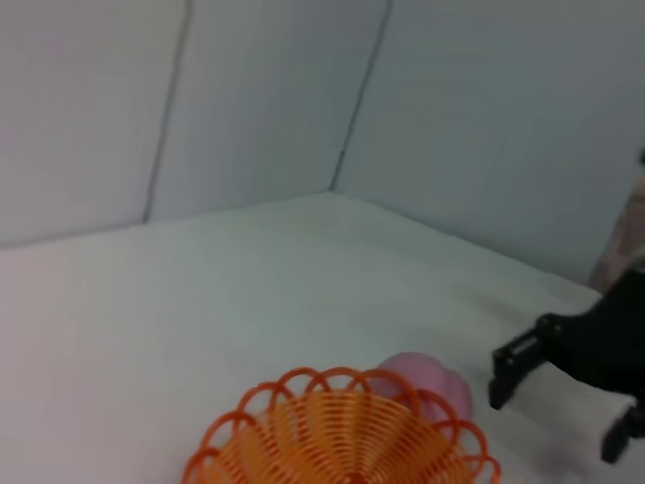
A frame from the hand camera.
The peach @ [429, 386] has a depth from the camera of 0.368 meters.
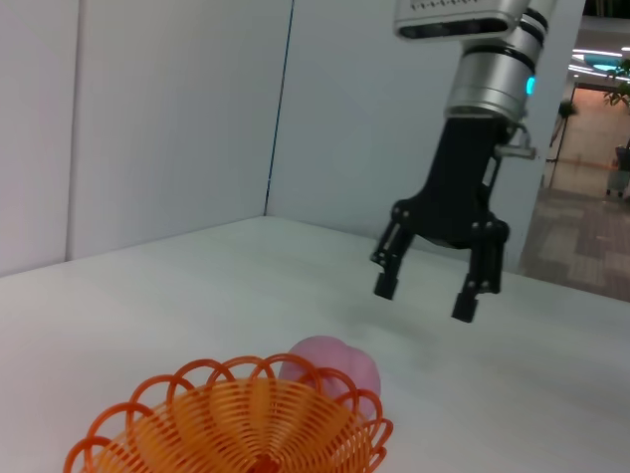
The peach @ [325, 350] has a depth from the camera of 0.386 meters.
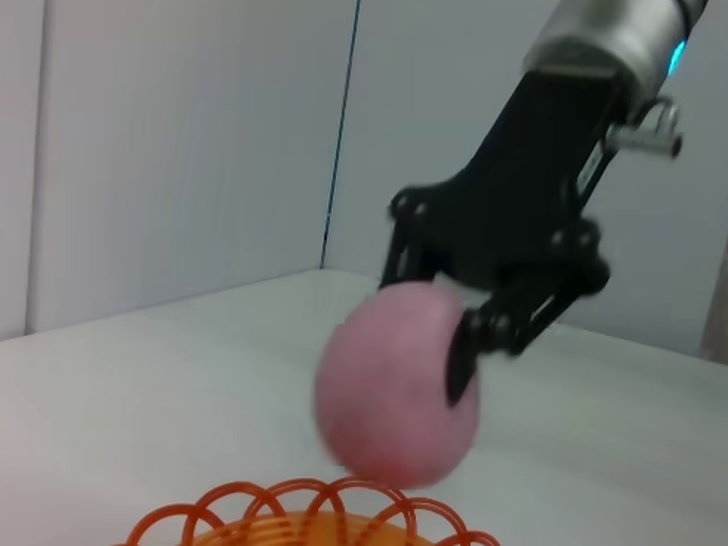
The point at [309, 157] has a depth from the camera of 0.908 meters.
